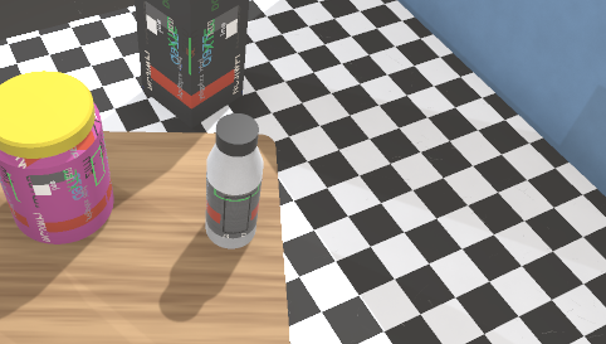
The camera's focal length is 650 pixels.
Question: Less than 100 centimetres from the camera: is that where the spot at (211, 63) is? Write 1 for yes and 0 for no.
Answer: 1

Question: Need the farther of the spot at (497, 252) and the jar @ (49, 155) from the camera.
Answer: The spot at (497, 252).

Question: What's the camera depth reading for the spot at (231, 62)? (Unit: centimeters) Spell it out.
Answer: Sixty centimetres.

